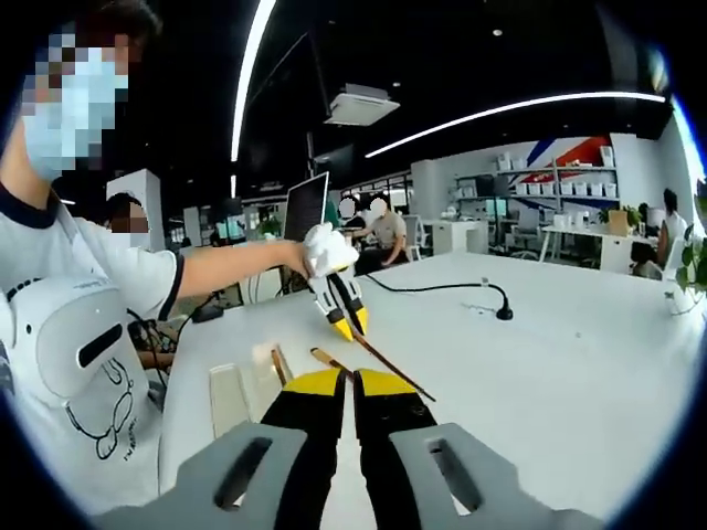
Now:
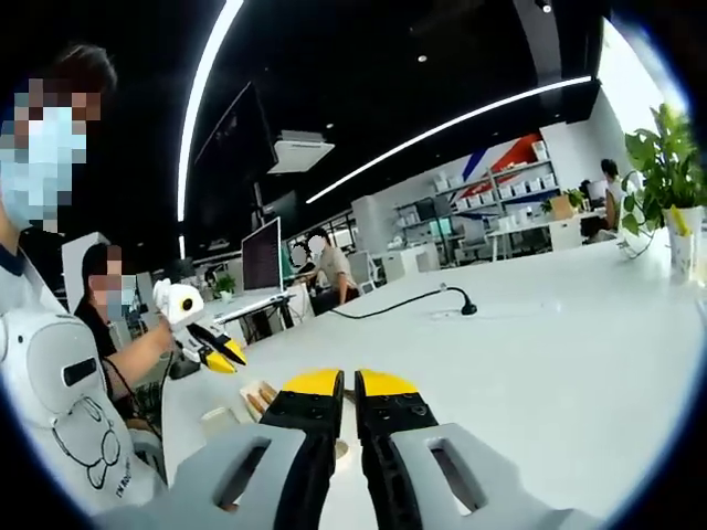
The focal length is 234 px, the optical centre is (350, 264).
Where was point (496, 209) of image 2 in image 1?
[554, 203]
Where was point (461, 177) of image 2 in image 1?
[525, 161]
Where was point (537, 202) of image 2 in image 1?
[595, 208]
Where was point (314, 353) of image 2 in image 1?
hidden
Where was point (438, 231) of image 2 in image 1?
[493, 210]
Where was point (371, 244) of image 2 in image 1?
[425, 209]
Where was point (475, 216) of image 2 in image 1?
[532, 205]
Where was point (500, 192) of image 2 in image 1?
[561, 187]
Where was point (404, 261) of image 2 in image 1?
[454, 233]
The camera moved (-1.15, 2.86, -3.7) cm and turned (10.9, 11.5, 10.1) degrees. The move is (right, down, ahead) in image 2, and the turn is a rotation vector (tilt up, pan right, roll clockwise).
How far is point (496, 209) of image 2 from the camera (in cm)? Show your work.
Match in image 1: (554, 203)
Lens distortion: too large to triangulate
Estimated depth: about 390.2 cm
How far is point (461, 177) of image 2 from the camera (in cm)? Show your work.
Match in image 1: (525, 161)
Lens distortion: too large to triangulate
Estimated depth: about 437.5 cm
